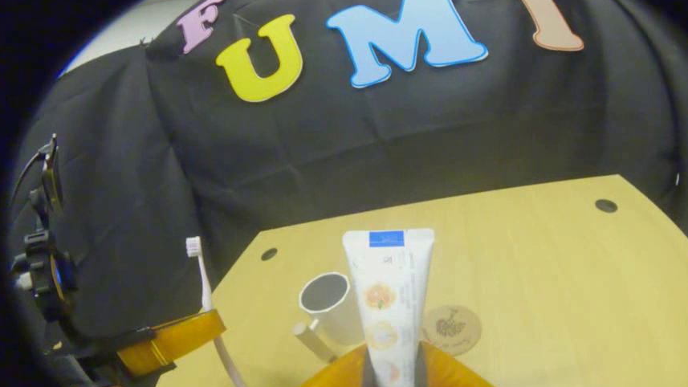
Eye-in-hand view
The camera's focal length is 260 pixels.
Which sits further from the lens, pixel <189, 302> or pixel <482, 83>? pixel <189, 302>
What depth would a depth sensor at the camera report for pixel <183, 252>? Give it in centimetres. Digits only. 86.0
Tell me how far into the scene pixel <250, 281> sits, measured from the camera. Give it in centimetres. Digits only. 59.7
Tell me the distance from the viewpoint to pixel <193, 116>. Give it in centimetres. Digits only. 84.5
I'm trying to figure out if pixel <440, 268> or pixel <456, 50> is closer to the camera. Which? pixel <440, 268>
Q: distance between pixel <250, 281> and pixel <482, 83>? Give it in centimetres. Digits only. 79.5
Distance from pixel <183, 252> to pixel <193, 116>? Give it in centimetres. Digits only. 59.2
